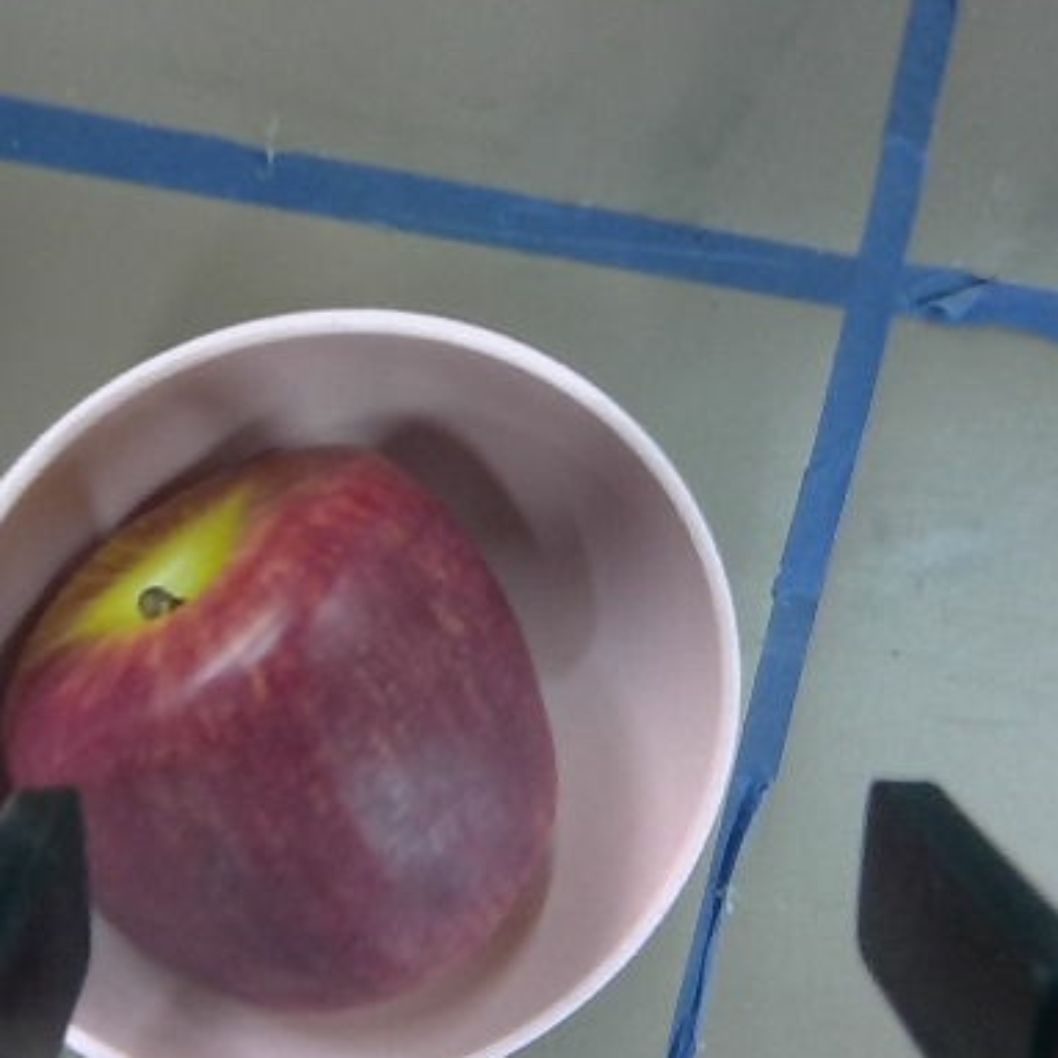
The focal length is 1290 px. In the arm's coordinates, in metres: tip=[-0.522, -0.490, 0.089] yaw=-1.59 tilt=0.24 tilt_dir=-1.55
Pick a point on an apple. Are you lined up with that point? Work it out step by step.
Apple: pixel (277, 683)
Spot straight below the gripper: (425, 760)
Offset right in the image ≈ -0.020 m
Offset up in the image ≈ 0.014 m
Image right, in the arm's axes = (cos(yaw), sin(yaw)) = (cos(-1.59), sin(-1.59)) = (-0.019, -1.000)
Image up, in the arm's axes = (-sin(yaw), cos(yaw)) = (1.000, -0.019)
Move = offset right × image right + offset up × image up = -0.020 × (-0.019, -1.000) + 0.014 × (1.000, -0.019) = (0.014, 0.020) m
Goal = tip + move = (-0.522, -0.490) + (0.014, 0.020) = (-0.508, -0.470) m
Distance to move = √(0.014² + 0.020²) = 0.024 m
Lined up (within 0.02 m)? 0.024 ≥ 0.02, so no
